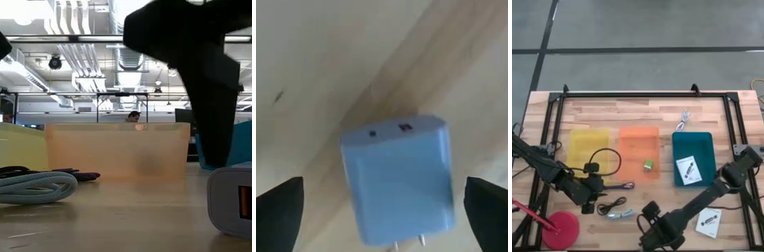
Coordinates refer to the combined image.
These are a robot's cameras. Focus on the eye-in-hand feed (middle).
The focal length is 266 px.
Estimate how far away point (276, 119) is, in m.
0.117
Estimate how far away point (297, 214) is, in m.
0.095
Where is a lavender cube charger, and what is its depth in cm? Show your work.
Location: (400, 179)
Opposite edges: (352, 190), (450, 174)
Size in the image = √((450 − 352)² + (190 − 174)²) = 99 px
Actual size ≈ 3.9 cm
Depth = focal length × actual size / size in the image = 266 × 3.9 / 99 = 10.5 cm
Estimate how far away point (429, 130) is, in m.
0.099
